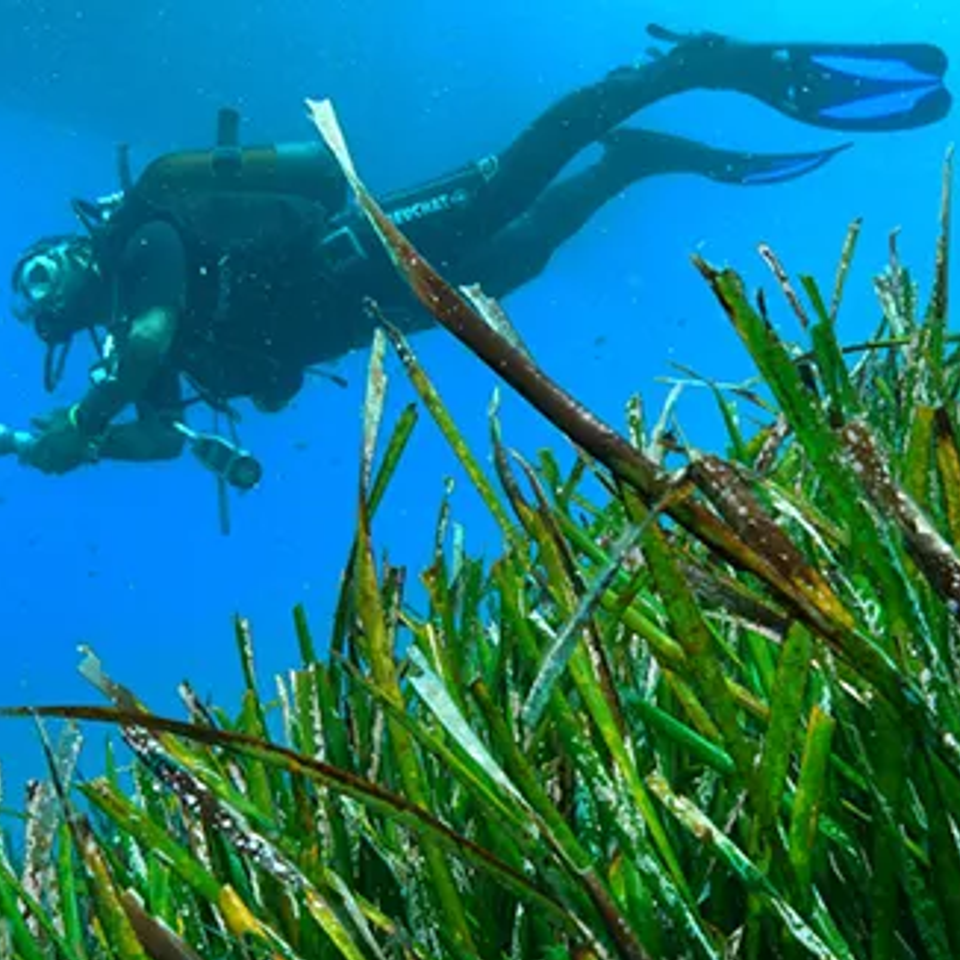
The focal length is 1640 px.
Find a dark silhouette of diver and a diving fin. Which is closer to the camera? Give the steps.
Dark silhouette of diver: pixel (322, 266), depth ≈ 256.2 cm
Diving fin: pixel (831, 78), depth ≈ 320.8 cm
Compare the depths: 256.2 < 320.8
Closer: dark silhouette of diver
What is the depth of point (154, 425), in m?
2.468
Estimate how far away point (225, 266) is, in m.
2.561
